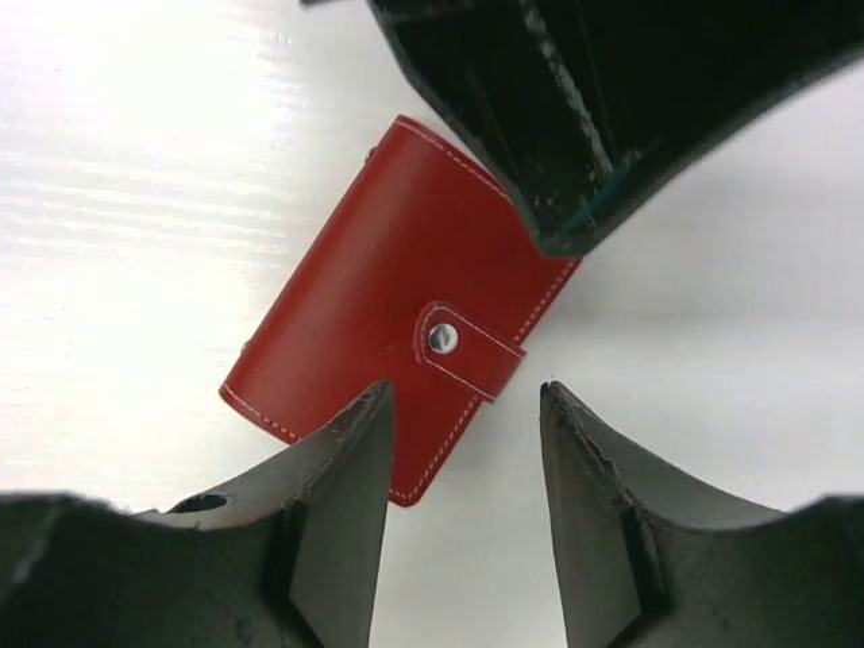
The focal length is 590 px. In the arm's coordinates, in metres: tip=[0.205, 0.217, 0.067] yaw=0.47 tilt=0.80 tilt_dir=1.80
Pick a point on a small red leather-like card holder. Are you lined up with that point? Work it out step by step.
Small red leather-like card holder: at (421, 289)
Going straight down, the gripper lands at: (441, 368)
Offset right in the picture ≈ -0.006 m
Offset up in the picture ≈ 0.024 m
Picture right, in the arm's axes = (cos(yaw), sin(yaw)) = (cos(0.47), sin(0.47)) = (0.892, 0.453)
Picture up, in the arm's axes = (-sin(yaw), cos(yaw)) = (-0.453, 0.892)
Move = offset right × picture right + offset up × picture up = -0.006 × (0.892, 0.453) + 0.024 × (-0.453, 0.892) = (-0.016, 0.019) m
New position = tip + move = (0.205, 0.217) + (-0.016, 0.019) = (0.189, 0.236) m
Length of the move = √((-0.016)² + 0.019²) = 0.025 m
Lined up (within 0.02 m)? 0.025 ≥ 0.02, so no
